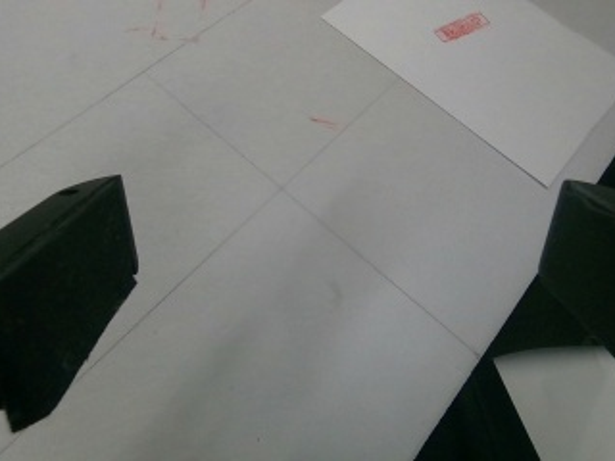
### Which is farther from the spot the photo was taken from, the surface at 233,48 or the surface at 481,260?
the surface at 233,48

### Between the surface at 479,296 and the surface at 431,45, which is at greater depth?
the surface at 431,45

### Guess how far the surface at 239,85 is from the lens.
8.1 in

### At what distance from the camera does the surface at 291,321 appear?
6.4 in

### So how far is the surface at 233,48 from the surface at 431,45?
4.2 in

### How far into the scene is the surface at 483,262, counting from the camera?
7.1 in

